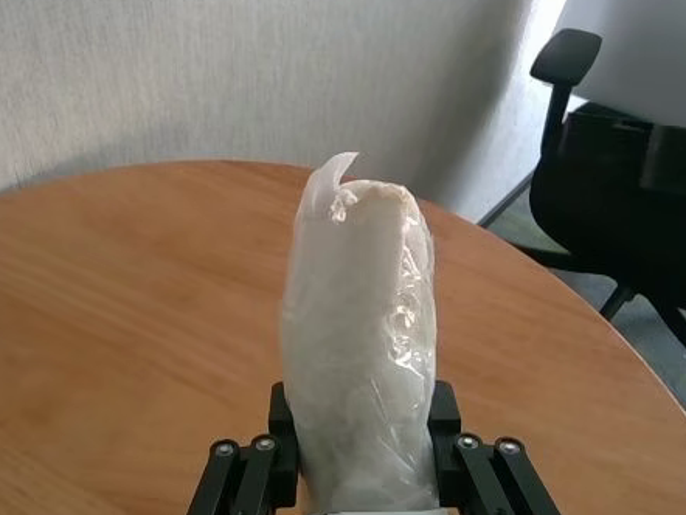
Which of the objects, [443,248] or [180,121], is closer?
[443,248]

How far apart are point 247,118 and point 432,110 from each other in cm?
45.7

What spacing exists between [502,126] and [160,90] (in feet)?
3.207

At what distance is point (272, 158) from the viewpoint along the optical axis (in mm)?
736

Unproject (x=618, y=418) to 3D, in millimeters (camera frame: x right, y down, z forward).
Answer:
(161, 94, 364)

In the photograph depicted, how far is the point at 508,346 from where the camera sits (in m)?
0.397

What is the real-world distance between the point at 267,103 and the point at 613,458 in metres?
0.495

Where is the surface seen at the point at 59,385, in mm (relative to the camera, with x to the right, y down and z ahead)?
(-164, 74, 350)

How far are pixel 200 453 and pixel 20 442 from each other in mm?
97

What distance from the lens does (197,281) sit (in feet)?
1.364

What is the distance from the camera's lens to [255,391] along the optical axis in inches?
14.13

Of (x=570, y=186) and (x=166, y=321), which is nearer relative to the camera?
(x=166, y=321)

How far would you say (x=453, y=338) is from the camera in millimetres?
398

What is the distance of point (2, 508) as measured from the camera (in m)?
0.299

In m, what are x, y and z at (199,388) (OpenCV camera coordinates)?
(-0.084, 0.077, 0.357)

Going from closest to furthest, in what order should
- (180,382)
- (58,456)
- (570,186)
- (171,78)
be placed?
(58,456), (180,382), (171,78), (570,186)

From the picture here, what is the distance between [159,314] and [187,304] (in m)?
0.019

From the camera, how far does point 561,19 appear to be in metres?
1.106

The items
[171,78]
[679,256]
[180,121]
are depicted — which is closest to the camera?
[171,78]

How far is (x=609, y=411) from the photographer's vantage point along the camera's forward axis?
14.43 inches

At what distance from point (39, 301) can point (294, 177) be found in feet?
0.707

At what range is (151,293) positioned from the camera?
1.327 ft

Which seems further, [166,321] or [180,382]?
[166,321]
